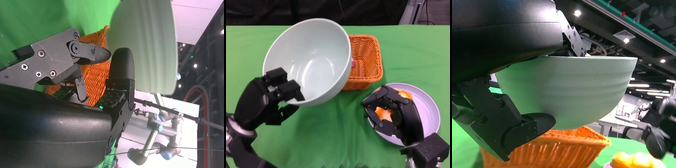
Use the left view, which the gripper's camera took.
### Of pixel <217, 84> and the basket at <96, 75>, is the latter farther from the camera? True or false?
False

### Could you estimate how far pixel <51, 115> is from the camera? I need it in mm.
66 millimeters

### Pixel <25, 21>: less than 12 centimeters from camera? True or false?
False

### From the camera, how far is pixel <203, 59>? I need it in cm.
457.3 centimeters

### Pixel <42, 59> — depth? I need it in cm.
9.3 centimeters

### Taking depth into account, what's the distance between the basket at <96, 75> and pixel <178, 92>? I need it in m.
5.182 meters

